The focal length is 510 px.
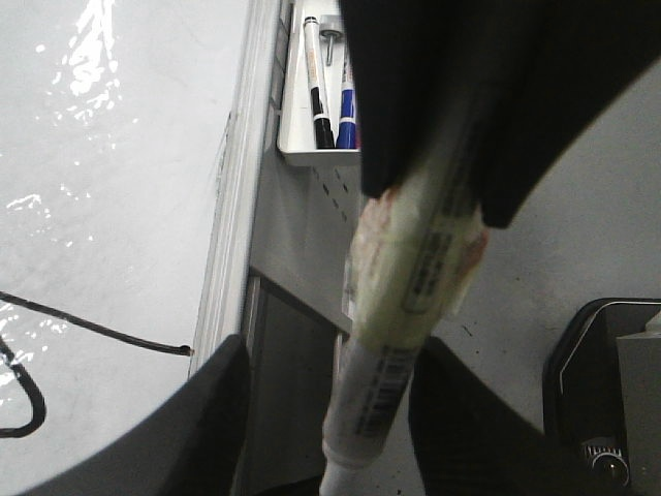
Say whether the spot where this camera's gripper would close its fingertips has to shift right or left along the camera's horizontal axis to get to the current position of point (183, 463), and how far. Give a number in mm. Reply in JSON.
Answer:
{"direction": "left", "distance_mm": 19}

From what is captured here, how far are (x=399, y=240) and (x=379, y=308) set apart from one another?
0.015 meters

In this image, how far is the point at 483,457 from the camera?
2.83 inches

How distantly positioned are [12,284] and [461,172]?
0.182 meters

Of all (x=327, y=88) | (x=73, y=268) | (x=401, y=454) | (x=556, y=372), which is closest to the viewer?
(x=73, y=268)

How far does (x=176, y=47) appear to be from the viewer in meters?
0.259

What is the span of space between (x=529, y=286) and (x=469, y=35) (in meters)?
1.028

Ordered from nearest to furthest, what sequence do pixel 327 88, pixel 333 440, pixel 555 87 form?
pixel 555 87
pixel 333 440
pixel 327 88

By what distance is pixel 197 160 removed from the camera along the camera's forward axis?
25.2 cm

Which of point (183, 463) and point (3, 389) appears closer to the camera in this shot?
point (183, 463)

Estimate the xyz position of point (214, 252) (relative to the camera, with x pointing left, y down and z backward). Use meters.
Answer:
(0.056, 0.012, -0.245)

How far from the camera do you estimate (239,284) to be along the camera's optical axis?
0.244 metres

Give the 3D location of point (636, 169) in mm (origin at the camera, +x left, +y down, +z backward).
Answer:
(-630, -118, -1062)

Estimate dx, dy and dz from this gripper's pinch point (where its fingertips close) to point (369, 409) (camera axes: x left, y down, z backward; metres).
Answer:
(-0.008, 0.006, 0.008)

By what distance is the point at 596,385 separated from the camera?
800mm

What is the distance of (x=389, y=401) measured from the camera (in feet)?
0.353

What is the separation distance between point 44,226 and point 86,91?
0.064m

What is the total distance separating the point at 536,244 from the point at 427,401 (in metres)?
1.032

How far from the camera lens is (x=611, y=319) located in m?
0.833

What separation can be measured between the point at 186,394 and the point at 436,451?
0.047m

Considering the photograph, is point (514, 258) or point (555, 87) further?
point (514, 258)

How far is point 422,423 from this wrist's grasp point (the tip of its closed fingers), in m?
0.023

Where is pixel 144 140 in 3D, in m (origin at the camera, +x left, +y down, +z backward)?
(0.087, -0.040, -0.238)

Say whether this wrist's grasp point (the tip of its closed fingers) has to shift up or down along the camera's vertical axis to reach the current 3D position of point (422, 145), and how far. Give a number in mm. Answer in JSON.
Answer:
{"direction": "up", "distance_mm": 47}

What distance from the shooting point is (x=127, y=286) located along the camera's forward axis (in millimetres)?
219

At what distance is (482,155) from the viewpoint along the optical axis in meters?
0.083

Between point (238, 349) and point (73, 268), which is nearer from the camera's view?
point (238, 349)
